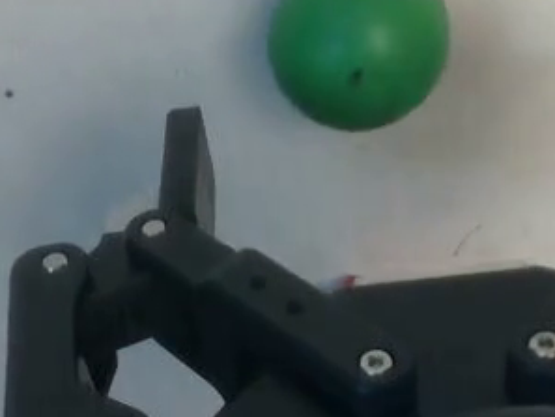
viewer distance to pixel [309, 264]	0.346 m
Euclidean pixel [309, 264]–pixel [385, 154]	0.045 m
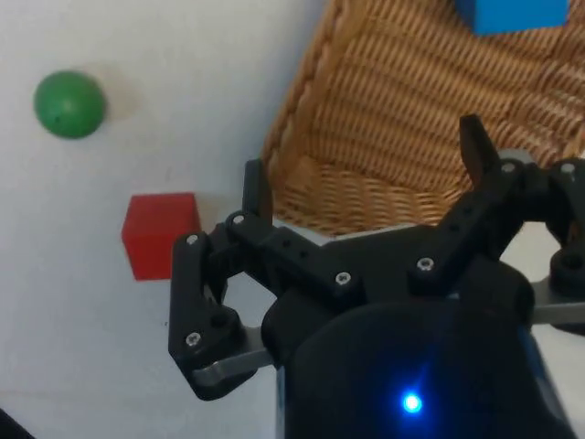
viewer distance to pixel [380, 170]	0.418 m
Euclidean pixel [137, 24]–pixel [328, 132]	0.144 m
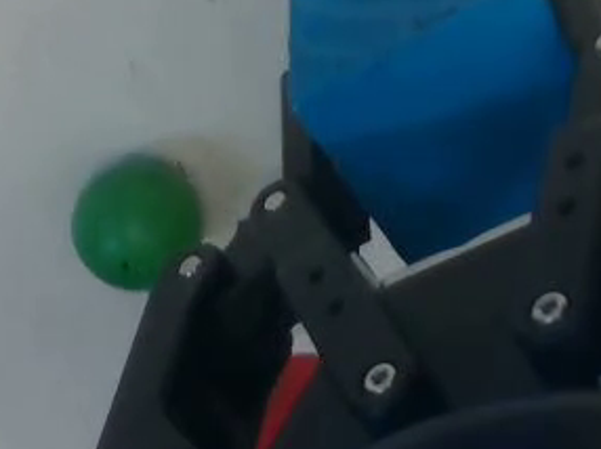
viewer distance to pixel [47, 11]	0.394 m
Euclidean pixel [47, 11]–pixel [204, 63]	0.051 m
